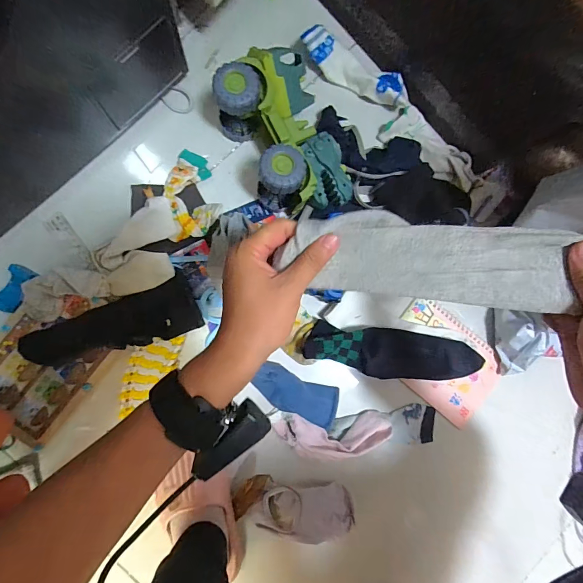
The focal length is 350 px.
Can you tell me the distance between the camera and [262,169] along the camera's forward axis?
442mm

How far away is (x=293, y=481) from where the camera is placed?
50.0 cm

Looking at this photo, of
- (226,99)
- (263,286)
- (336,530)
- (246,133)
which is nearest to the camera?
(263,286)

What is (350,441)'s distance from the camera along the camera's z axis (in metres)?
0.510

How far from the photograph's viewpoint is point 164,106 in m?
0.527

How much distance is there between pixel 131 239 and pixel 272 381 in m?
0.280

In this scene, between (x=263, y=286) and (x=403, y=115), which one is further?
(x=403, y=115)

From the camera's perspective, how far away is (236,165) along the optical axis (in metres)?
0.543

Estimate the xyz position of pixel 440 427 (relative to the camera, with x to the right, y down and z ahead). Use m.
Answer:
(0.262, 0.240, 0.621)

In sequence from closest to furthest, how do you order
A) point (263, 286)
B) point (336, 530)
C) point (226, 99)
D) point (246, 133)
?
point (263, 286) → point (226, 99) → point (336, 530) → point (246, 133)

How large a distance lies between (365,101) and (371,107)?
0.042 feet

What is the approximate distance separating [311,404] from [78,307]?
0.358 meters

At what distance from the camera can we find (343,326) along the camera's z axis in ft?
1.741

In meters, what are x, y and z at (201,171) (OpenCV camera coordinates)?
(-0.132, -0.177, 0.519)

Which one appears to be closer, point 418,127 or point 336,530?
point 336,530

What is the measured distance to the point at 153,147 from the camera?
524mm

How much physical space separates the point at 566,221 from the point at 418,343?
236 millimetres

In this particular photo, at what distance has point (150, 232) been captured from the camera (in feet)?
1.615

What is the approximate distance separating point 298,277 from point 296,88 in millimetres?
339

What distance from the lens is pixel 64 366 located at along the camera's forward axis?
48.9 centimetres

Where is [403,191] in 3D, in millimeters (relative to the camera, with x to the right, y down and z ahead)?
(165, -148, 523)

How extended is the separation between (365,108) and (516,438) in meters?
0.628
